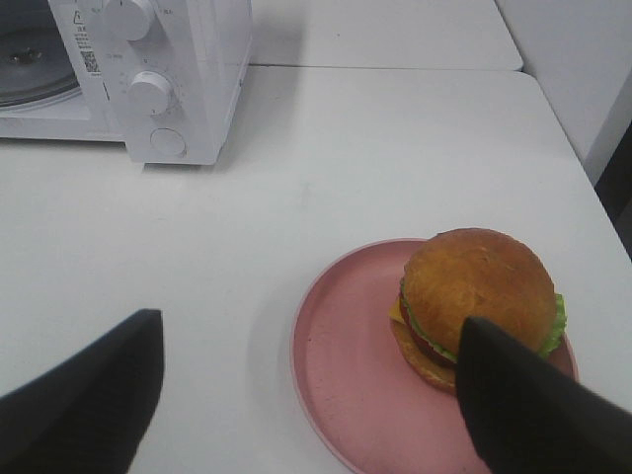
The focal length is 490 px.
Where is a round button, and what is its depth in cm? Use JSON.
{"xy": [130, 19], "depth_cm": 40.1}
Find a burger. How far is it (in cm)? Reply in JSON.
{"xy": [466, 272], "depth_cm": 31.9}
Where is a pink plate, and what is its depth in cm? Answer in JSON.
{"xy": [380, 419], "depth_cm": 34.1}
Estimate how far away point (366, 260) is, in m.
0.422
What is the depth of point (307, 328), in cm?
38.4
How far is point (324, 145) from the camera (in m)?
0.566
